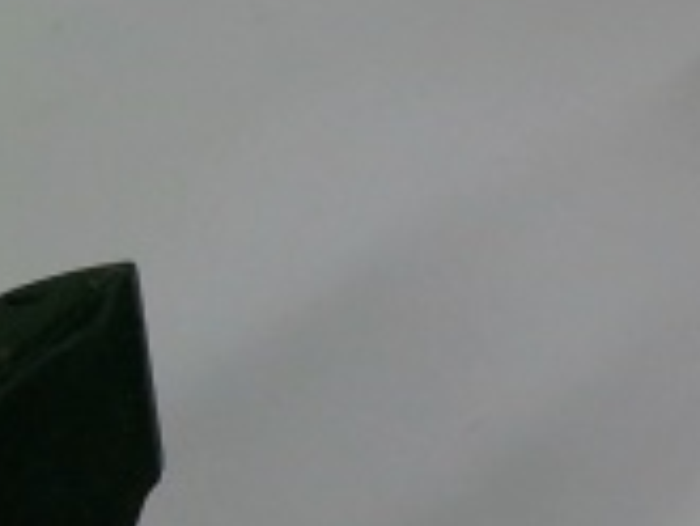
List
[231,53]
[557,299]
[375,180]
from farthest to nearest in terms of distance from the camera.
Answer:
[231,53]
[375,180]
[557,299]

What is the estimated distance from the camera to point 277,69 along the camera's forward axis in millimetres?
315

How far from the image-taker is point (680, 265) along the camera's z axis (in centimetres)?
27.4

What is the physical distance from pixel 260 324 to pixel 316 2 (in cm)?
12.4

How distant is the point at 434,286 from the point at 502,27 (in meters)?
0.11

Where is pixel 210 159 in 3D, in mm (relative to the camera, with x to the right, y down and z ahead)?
(-41, -32, 299)

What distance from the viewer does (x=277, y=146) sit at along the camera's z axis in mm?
300

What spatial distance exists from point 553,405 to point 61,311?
7.52 inches

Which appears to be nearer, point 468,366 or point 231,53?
point 468,366

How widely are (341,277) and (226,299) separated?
32 millimetres

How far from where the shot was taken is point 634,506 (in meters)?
0.24

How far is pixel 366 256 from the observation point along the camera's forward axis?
0.28 meters

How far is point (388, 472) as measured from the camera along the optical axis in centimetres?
24.5

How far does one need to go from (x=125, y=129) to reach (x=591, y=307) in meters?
0.15

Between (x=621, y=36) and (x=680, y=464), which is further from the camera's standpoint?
(x=621, y=36)

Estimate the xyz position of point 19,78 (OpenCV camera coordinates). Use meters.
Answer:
(-0.100, -0.057, 0.316)

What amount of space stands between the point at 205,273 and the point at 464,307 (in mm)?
75

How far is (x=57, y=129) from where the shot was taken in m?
0.30

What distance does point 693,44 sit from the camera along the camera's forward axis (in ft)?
1.04

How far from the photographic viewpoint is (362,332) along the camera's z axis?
26.7 centimetres

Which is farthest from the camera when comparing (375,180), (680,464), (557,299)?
(375,180)

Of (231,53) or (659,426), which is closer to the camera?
(659,426)

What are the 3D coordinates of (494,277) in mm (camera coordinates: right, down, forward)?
(44, 4, 274)
